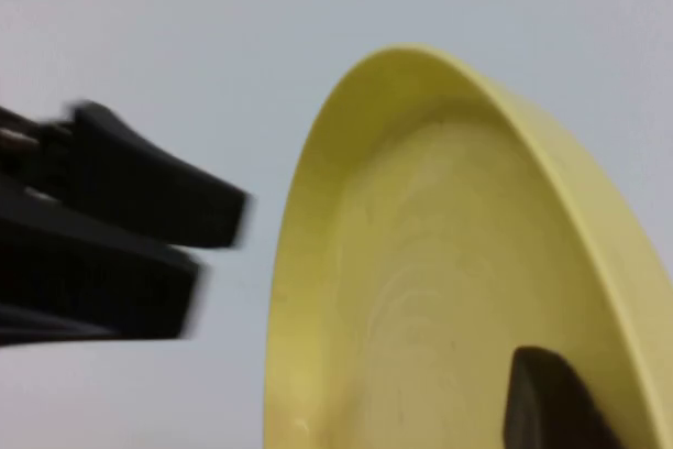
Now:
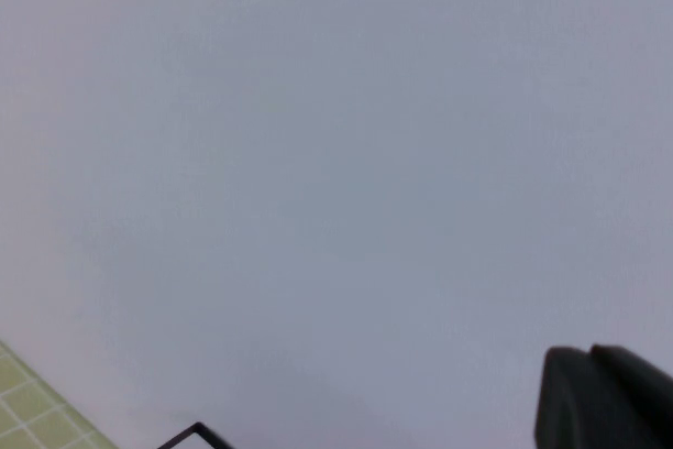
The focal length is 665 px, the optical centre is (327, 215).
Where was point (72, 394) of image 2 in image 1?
out of view
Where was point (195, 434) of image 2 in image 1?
out of view
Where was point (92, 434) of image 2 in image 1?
out of view
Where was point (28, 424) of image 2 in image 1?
out of view
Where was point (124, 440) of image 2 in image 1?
out of view
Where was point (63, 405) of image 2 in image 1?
out of view
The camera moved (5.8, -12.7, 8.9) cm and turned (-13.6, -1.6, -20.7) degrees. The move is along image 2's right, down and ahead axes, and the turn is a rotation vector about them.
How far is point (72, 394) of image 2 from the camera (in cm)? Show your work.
Same point in image 1: out of view, so can't triangulate
Depth by eye: about 70.4 cm
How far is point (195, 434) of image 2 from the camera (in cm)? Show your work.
Same point in image 1: out of view, so can't triangulate
Depth by eye: about 62.0 cm
